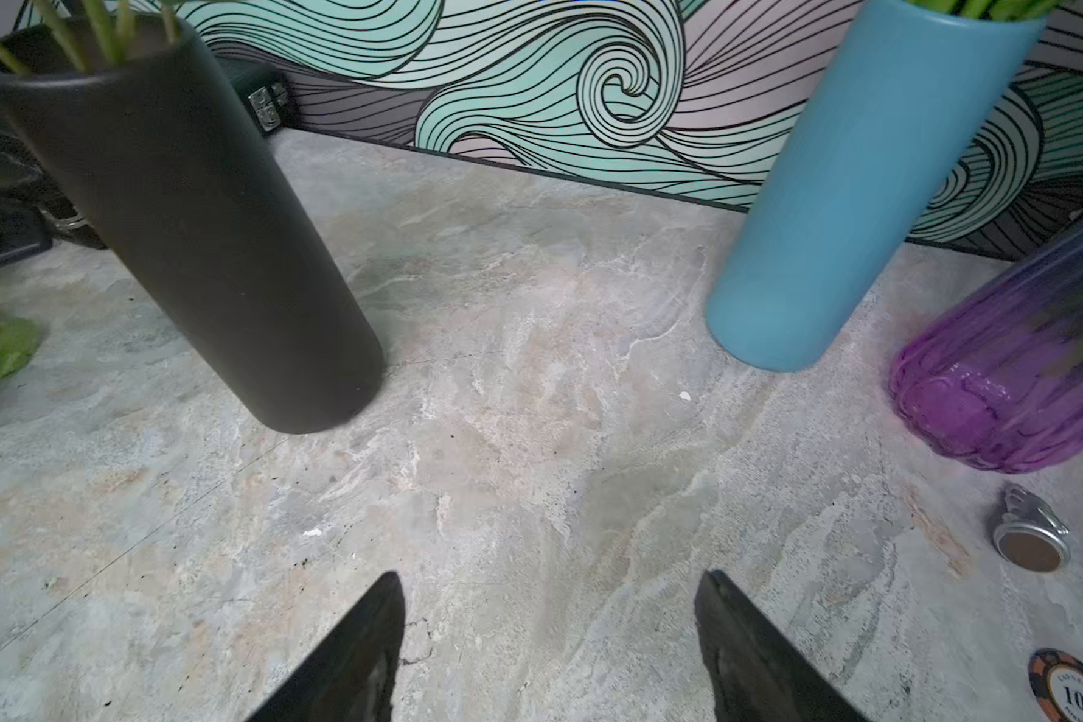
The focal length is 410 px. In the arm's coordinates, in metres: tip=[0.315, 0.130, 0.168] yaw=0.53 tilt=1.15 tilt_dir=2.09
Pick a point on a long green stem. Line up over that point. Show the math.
Long green stem: pixel (64, 36)
Going straight down, the gripper lands at: (535, 668)
Gap right in the image ≈ -0.177 m
Gap up in the image ≈ 0.157 m
Image right, in the arm's axes = (cos(yaw), sin(yaw)) = (cos(0.53), sin(0.53)) = (0.863, 0.506)
Image up, in the arm's axes = (-sin(yaw), cos(yaw)) = (-0.506, 0.863)
Move = gap right * image right + gap up * image up = -0.177 * (0.863, 0.506) + 0.157 * (-0.506, 0.863) = (-0.232, 0.046) m
Goal = tip + move = (0.315, 0.130) + (-0.232, 0.046) = (0.083, 0.176) m
Length of the move = sqrt((-0.232)^2 + 0.046^2) = 0.237 m
Lined up before the move (within 0.02 m)? 0.237 >= 0.02, so no
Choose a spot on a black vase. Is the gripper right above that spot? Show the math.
Black vase: pixel (140, 133)
Going straight down, the gripper lands at: (535, 668)
Gap right in the image ≈ -0.155 m
Gap up in the image ≈ 0.139 m
Image right, in the arm's axes = (cos(yaw), sin(yaw)) = (cos(0.53), sin(0.53)) = (0.863, 0.506)
Image up, in the arm's axes = (-sin(yaw), cos(yaw)) = (-0.506, 0.863)
Move = gap right * image right + gap up * image up = -0.155 * (0.863, 0.506) + 0.139 * (-0.506, 0.863) = (-0.204, 0.042) m
Goal = tip + move = (0.315, 0.130) + (-0.204, 0.042) = (0.111, 0.172) m
Length of the move = sqrt((-0.204)^2 + 0.042^2) = 0.208 m
Lined up (within 0.02 m)? 0.208 >= 0.02, so no
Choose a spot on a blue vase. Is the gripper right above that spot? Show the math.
Blue vase: pixel (919, 72)
Going straight down, the gripper lands at: (535, 668)
Gap right in the image ≈ 0.174 m
Gap up in the image ≈ 0.200 m
Image right, in the arm's axes = (cos(yaw), sin(yaw)) = (cos(0.53), sin(0.53)) = (0.863, 0.506)
Image up, in the arm's axes = (-sin(yaw), cos(yaw)) = (-0.506, 0.863)
Move = gap right * image right + gap up * image up = 0.174 * (0.863, 0.506) + 0.200 * (-0.506, 0.863) = (0.049, 0.261) m
Goal = tip + move = (0.315, 0.130) + (0.049, 0.261) = (0.364, 0.391) m
Length of the move = sqrt(0.049^2 + 0.261^2) = 0.266 m
Lined up (within 0.02 m)? 0.266 >= 0.02, so no
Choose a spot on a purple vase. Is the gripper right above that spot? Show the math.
Purple vase: pixel (1004, 378)
Going straight down, the gripper lands at: (535, 668)
Gap right in the image ≈ 0.293 m
Gap up in the image ≈ 0.136 m
Image right, in the arm's axes = (cos(yaw), sin(yaw)) = (cos(0.53), sin(0.53)) = (0.863, 0.506)
Image up, in the arm's axes = (-sin(yaw), cos(yaw)) = (-0.506, 0.863)
Move = gap right * image right + gap up * image up = 0.293 * (0.863, 0.506) + 0.136 * (-0.506, 0.863) = (0.184, 0.266) m
Goal = tip + move = (0.315, 0.130) + (0.184, 0.266) = (0.499, 0.396) m
Length of the move = sqrt(0.184^2 + 0.266^2) = 0.323 m
Lined up (within 0.02 m)? 0.323 >= 0.02, so no
